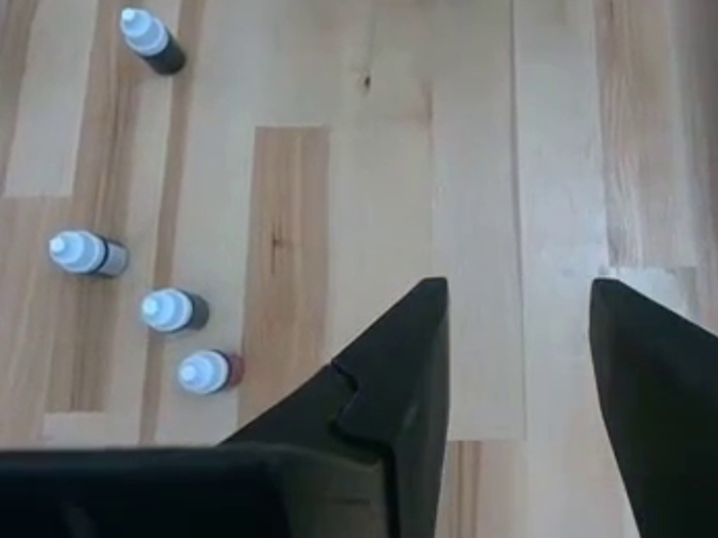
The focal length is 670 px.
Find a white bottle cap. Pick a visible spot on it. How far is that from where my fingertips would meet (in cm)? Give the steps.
Where the fingertips would meet: at (520, 303), depth ~ 10.9 cm
White bottle cap: at (207, 369), depth ~ 27.9 cm
Ahead = object depth - fingertip depth = 27.9 - 10.9 = 17.0 cm
Right of the fingertips ~ -11.4 cm
Down from the fingertips ~ 5.7 cm
Distance = sqrt(ahead**2 + right**2 + down**2) = sqrt(17.0**2 + (-11.4)**2 + 5.7**2) = 21.2 cm
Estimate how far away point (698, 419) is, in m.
0.07
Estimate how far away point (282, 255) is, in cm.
32.8
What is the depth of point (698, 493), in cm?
6.9
